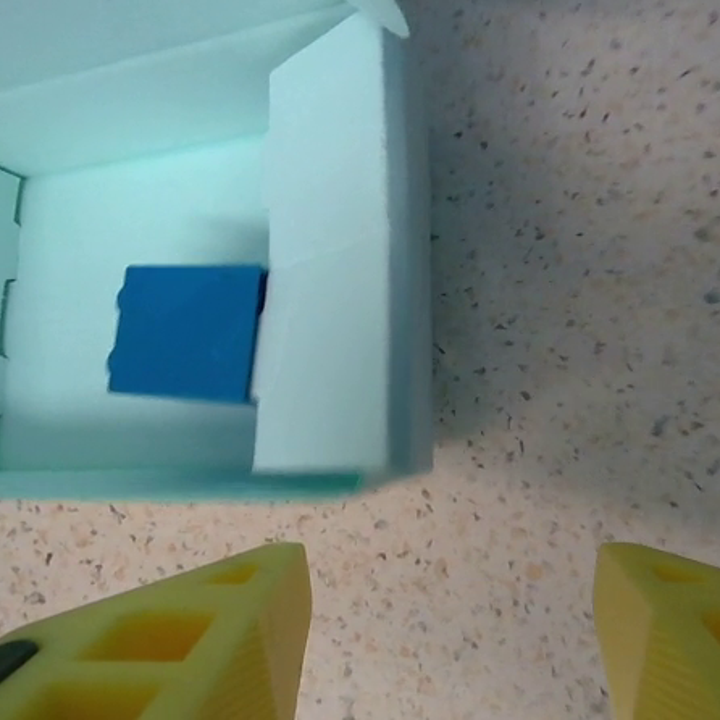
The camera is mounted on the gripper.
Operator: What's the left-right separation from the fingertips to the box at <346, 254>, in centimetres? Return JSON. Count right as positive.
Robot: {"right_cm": -2.1}
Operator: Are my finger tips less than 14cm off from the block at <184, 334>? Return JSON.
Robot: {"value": true}
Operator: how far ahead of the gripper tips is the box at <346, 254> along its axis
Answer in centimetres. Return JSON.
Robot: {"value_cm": 5.6}
